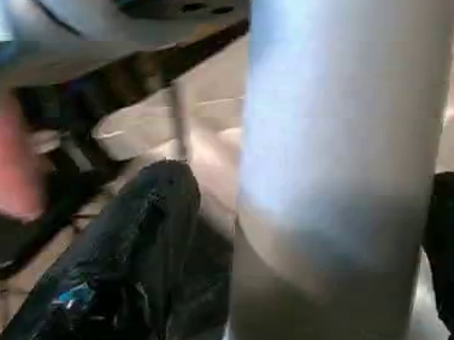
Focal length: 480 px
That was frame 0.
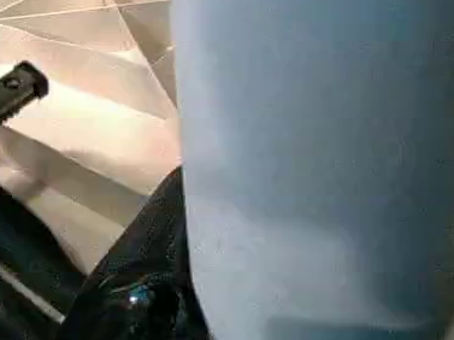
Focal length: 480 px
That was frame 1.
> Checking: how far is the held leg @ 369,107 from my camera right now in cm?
From the viewpoint of this photo, the held leg @ 369,107 is 4.4 centimetres away.
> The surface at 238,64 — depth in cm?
The estimated depth of the surface at 238,64 from the camera is 4.7 centimetres.
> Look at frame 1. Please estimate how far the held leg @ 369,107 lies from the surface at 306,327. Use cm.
The straight-line distance between the held leg @ 369,107 and the surface at 306,327 is 3.1 centimetres.
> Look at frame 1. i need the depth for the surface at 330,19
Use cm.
The z-distance from the camera to the surface at 330,19 is 4.0 centimetres.
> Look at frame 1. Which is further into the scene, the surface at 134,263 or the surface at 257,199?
Of the surface at 134,263 and the surface at 257,199, the camera is farther from the surface at 134,263.
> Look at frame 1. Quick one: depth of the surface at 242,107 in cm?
Relative to the camera, the surface at 242,107 sits at a depth of 4.9 centimetres.
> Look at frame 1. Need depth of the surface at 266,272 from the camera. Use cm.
The scene depth at the surface at 266,272 is 5.9 centimetres.
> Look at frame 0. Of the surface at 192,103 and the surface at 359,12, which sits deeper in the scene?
Of the surface at 192,103 and the surface at 359,12, the one farther from the camera is the surface at 192,103.
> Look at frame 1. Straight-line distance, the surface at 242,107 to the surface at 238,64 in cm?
The segment joining the surface at 242,107 and the surface at 238,64 has a length of 0.4 centimetres.
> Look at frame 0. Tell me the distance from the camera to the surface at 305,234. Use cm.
Measured from the camera, the surface at 305,234 is 8.3 centimetres away.
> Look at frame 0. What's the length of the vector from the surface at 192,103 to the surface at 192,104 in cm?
Measured point to point, the surface at 192,103 and the surface at 192,104 are 0.2 centimetres apart.
